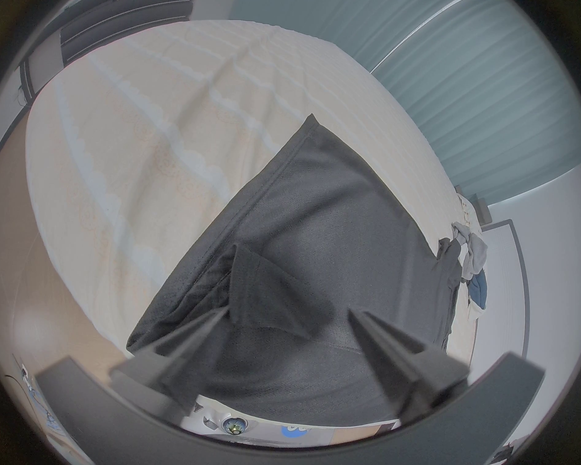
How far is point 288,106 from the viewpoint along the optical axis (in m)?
0.18

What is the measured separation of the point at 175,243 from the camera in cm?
9.1

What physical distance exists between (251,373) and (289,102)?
0.974 feet

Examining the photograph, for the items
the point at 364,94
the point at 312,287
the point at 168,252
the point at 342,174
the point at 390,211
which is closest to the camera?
the point at 168,252

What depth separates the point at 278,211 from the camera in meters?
0.12

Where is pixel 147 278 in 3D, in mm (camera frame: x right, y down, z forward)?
(-91, 29, 77)

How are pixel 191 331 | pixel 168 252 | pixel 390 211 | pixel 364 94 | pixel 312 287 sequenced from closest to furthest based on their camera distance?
pixel 191 331, pixel 168 252, pixel 312 287, pixel 390 211, pixel 364 94

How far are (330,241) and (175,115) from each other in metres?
0.19

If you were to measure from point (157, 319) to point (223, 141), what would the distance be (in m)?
0.14

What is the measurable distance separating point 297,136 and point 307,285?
15.4 cm

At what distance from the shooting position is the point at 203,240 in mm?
97

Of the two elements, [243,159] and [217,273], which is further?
[243,159]

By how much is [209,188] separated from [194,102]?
0.343ft

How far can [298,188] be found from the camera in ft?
0.46

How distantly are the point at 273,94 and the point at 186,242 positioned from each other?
0.701 ft

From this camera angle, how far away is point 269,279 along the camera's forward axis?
0.360 feet

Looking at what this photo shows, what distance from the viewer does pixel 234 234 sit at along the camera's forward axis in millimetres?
105

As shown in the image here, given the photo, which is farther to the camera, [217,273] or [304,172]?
[304,172]

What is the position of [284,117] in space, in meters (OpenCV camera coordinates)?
(-0.007, -0.140, 0.168)

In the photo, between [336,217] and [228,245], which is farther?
[336,217]

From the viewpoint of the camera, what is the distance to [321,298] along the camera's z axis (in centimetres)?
12.4

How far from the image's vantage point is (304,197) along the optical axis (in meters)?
0.14

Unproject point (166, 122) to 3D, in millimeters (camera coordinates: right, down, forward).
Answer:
(-110, -98, 100)
